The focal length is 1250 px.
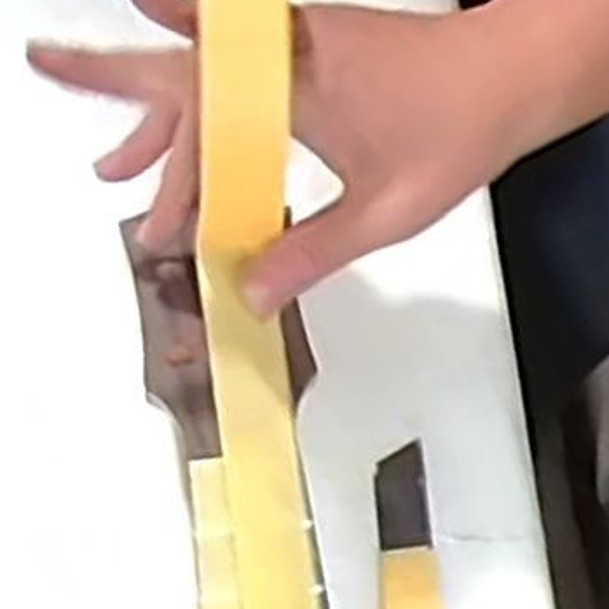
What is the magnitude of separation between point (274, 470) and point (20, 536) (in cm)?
18.0

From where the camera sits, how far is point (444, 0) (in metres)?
0.569

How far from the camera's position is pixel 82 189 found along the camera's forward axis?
53.0 centimetres

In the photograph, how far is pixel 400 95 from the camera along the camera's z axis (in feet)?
1.210

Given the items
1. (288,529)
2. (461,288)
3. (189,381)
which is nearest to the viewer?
(288,529)

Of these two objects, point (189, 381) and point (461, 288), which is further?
point (461, 288)

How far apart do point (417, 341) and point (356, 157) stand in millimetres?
108

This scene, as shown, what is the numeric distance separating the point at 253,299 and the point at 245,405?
0.035 m

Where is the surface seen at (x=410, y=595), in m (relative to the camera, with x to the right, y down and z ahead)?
(0.035, 0.096, 0.415)

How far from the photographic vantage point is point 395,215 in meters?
0.379

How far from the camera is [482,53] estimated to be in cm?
38.1

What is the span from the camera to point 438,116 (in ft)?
1.225

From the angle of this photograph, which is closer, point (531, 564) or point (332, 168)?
point (332, 168)

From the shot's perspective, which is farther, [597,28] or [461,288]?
[461,288]

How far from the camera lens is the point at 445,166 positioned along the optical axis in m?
0.378

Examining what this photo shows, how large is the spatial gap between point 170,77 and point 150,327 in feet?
0.330

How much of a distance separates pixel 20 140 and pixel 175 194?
14.1cm

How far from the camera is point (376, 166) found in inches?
14.66

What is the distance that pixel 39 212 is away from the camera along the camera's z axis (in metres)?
0.524

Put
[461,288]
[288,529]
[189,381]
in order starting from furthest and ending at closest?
[461,288], [189,381], [288,529]

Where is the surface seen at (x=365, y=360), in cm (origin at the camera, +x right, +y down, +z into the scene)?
(2.2, 2.0, 45.4)

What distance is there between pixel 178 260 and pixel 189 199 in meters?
0.042

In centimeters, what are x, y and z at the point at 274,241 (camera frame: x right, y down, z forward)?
(-0.9, -1.9, 38.5)
